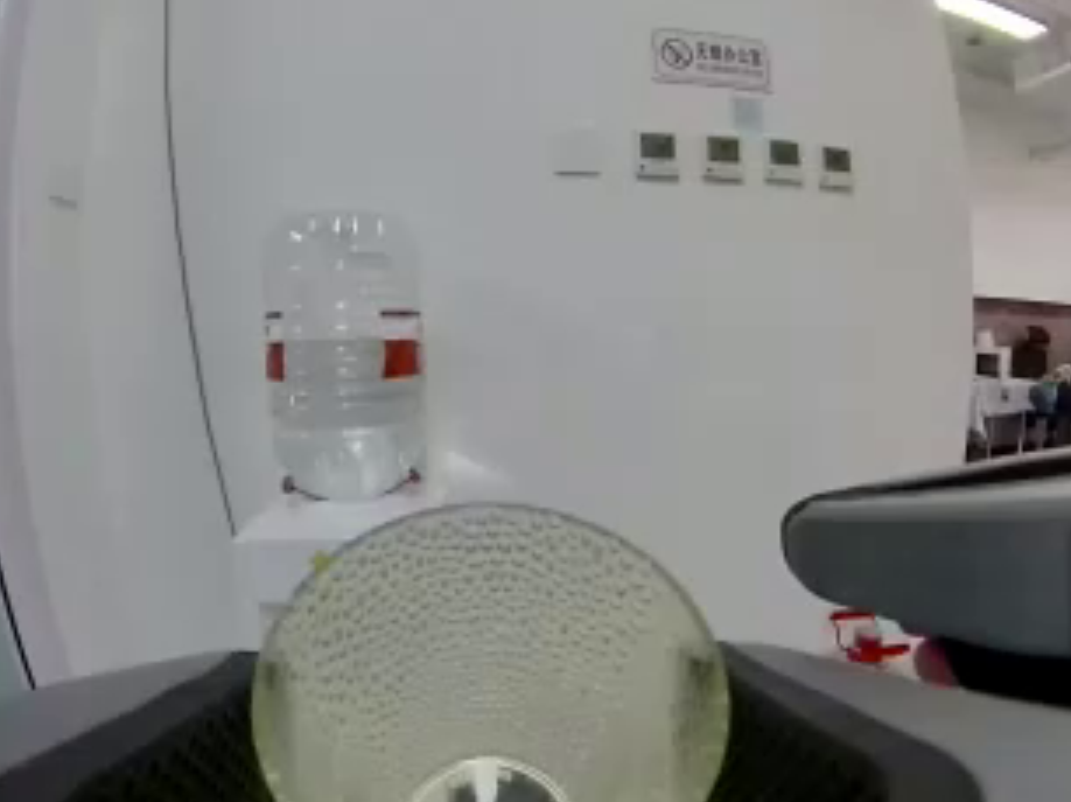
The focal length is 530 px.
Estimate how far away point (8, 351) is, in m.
0.758
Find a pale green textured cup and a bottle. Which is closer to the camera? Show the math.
Pale green textured cup: at (488, 702), depth ≈ 10.3 cm
Bottle: at (337, 271), depth ≈ 75.6 cm
Compare the depths: 10.3 < 75.6
Answer: pale green textured cup
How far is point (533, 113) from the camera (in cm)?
97.0
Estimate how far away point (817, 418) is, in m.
1.050
